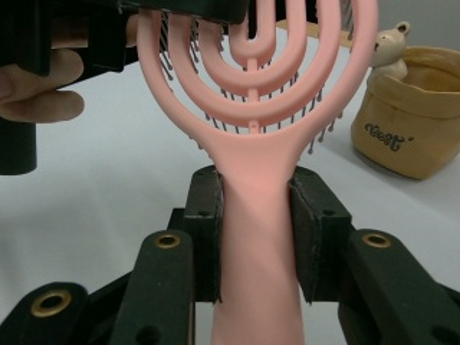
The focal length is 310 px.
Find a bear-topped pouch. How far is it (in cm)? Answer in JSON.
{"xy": [419, 111], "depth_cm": 21.0}
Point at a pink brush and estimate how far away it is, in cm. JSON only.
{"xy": [256, 151], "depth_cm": 9.8}
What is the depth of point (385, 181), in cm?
25.0
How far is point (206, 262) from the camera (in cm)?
7.7
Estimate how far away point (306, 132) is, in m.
0.096
